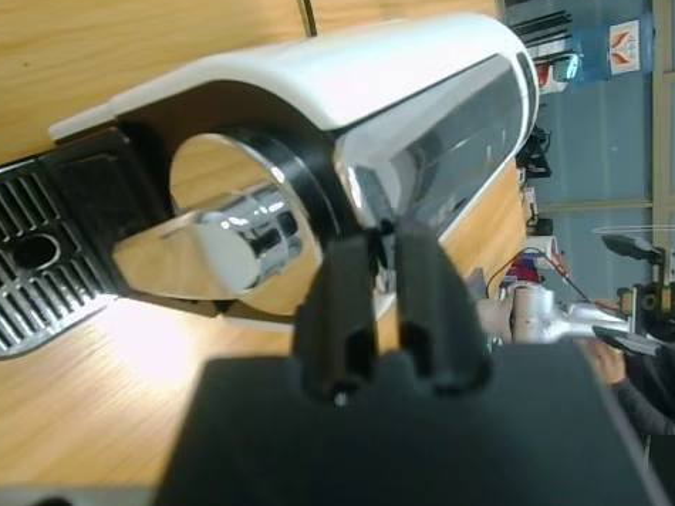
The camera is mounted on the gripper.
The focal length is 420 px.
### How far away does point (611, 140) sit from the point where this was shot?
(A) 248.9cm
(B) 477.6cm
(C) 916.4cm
A

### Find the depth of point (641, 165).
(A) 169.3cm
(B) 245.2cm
B

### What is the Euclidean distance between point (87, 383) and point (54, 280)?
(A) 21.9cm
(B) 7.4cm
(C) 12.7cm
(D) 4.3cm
B

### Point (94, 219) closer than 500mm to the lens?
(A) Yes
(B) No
A

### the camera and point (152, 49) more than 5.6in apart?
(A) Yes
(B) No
A

